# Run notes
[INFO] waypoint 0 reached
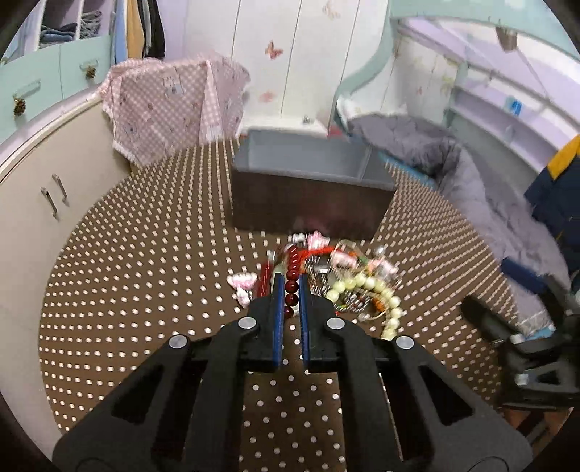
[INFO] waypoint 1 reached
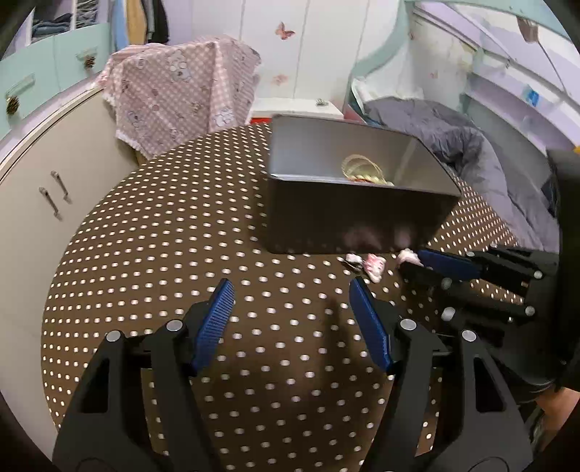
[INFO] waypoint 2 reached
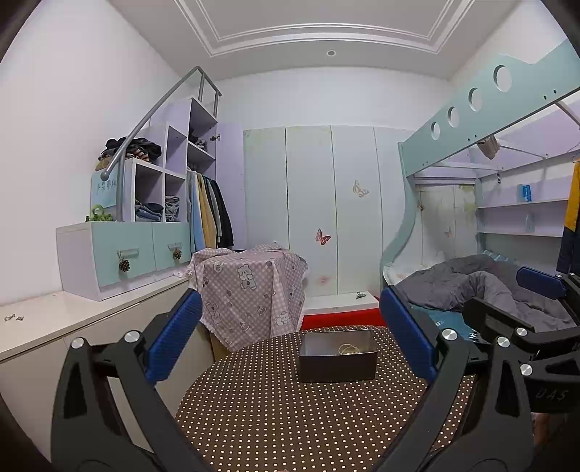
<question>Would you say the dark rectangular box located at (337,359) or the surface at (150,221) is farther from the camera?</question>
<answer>the surface at (150,221)</answer>
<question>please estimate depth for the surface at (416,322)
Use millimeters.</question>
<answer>approximately 77 mm</answer>
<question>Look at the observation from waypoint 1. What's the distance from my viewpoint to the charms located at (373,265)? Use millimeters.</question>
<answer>approximately 152 mm</answer>
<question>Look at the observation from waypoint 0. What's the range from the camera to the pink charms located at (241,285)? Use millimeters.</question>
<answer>approximately 161 mm</answer>
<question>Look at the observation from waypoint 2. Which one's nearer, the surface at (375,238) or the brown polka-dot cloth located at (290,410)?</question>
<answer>the brown polka-dot cloth located at (290,410)</answer>
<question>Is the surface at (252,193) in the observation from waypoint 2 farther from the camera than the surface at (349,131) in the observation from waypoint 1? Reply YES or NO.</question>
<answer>YES</answer>
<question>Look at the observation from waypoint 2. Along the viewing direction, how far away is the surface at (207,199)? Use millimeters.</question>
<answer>approximately 1415 mm</answer>
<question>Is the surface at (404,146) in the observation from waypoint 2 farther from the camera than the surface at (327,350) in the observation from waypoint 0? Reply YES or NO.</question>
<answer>YES</answer>
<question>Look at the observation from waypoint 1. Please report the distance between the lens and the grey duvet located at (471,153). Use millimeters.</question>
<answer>approximately 711 mm</answer>
